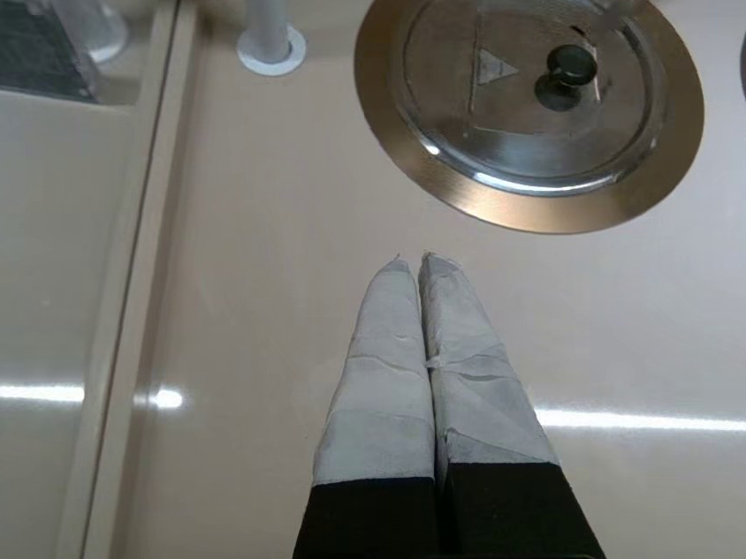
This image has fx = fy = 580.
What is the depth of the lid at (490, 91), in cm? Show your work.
Physical size ≈ 23.6 cm
Edges: (393, 91), (666, 91)
Size in the image = 666 - 393 = 273 px
Depth = focal length * physical size / size in the image = 580 * 23.6 / 273 = 50.1 cm
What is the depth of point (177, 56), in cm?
44.1
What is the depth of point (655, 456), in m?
0.40
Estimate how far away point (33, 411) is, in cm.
36.5
